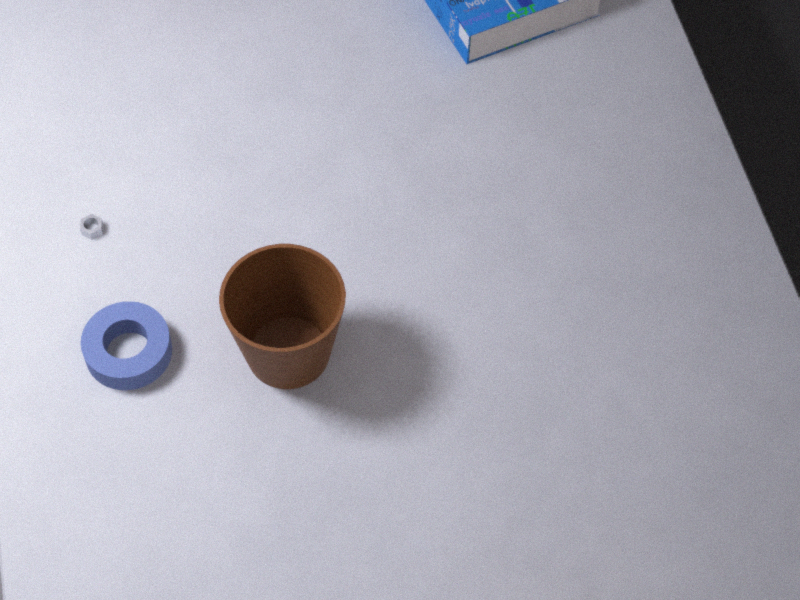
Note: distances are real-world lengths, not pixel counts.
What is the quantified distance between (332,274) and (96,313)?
0.180m

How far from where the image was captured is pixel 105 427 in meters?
1.014

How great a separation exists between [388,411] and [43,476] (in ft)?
0.797

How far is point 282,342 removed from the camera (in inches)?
41.22

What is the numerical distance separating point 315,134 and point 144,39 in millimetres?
175

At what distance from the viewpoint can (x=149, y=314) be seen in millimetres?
1040

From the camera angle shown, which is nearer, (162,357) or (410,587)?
(410,587)

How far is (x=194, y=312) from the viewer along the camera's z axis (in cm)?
106.4

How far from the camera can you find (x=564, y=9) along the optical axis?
119.4 centimetres

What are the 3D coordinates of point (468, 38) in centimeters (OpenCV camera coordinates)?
(5.5, -21.1, 116.3)

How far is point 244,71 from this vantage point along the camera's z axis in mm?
1183

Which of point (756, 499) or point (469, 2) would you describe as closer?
point (756, 499)

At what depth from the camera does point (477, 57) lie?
1.192 m

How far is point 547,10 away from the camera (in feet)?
3.885

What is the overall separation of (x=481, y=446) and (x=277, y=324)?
0.175 meters

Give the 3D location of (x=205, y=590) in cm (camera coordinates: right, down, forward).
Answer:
(-12.9, 19.2, 95.3)

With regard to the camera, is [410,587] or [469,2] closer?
[410,587]
